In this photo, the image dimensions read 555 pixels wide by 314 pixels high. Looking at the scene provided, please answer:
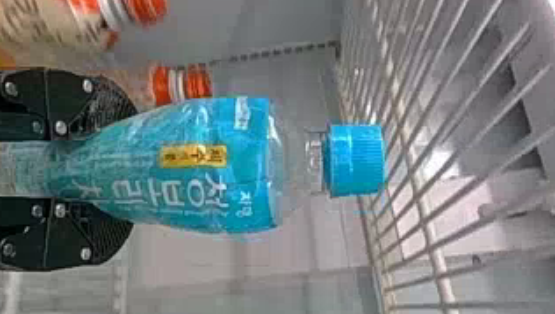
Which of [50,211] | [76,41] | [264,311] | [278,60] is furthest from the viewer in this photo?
[278,60]

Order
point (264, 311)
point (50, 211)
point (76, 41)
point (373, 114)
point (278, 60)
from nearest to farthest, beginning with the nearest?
1. point (50, 211)
2. point (76, 41)
3. point (373, 114)
4. point (264, 311)
5. point (278, 60)

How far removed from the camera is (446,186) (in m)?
0.422

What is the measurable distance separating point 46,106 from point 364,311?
372mm

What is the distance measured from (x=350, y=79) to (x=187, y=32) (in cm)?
19.5

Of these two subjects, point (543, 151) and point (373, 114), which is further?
point (543, 151)

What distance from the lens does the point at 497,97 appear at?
0.476 metres

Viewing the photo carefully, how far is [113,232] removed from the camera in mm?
158

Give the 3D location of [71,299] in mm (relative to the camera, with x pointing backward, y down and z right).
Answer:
(-329, 129, -187)

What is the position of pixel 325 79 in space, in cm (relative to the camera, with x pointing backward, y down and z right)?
(-49.5, -9.8, 6.0)

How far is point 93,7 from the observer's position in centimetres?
21.3

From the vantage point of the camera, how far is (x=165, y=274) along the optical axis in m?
0.422

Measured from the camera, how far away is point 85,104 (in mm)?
143

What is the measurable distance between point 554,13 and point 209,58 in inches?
16.54

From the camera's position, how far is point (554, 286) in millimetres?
397

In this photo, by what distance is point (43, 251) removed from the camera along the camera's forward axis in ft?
0.410

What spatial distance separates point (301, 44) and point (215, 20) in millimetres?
114

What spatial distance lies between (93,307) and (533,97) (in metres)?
0.509

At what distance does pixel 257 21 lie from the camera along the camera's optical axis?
43.8cm

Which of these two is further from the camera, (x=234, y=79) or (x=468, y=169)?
(x=234, y=79)

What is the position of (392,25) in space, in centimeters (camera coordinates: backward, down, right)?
(-27.2, -9.1, 7.9)

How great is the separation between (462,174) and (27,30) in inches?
16.97

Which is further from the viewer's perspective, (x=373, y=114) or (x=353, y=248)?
(x=353, y=248)
